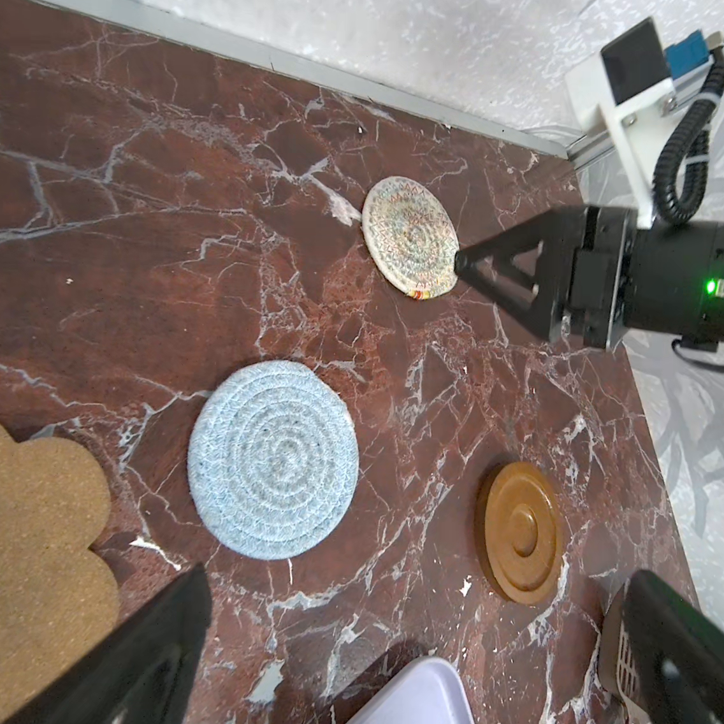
I'm aiming for the spiral coaster near [271, 443]: left or right from here?
Answer: left
So how far away from us is the amber disc coaster near [517, 506] in this picture? In centimetres, please. Just the number.
Answer: 38.5
Estimate how far the amber disc coaster near [517, 506] sits to the left or right of the gripper tips. In centimetres, please. Just the number. Positive means right.
Answer: +9.4
